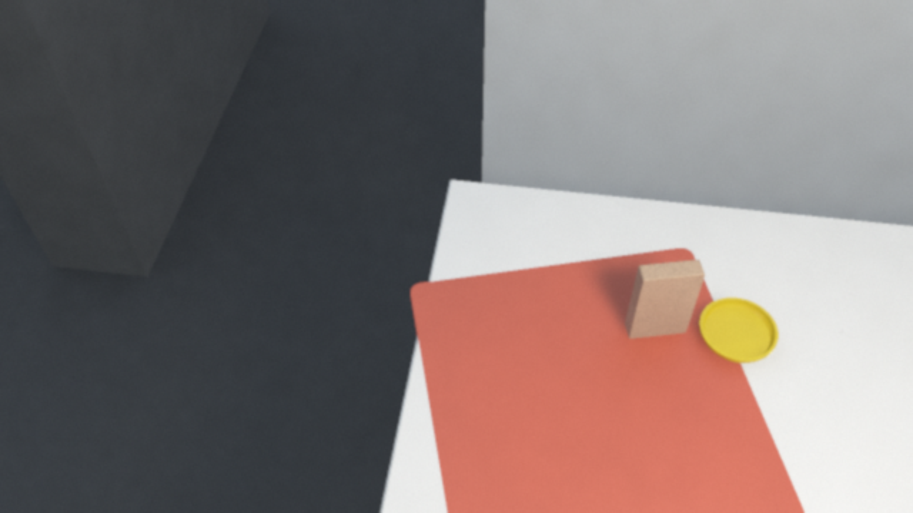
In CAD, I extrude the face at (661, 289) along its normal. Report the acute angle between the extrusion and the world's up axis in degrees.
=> 90
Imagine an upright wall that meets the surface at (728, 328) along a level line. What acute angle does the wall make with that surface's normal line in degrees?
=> 0
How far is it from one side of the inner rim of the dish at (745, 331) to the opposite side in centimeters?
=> 5.9
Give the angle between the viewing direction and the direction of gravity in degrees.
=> 39
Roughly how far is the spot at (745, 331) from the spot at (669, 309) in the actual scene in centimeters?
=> 7.8
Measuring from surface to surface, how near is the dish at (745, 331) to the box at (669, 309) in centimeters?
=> 1.0
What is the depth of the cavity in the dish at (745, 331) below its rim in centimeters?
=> 0.7
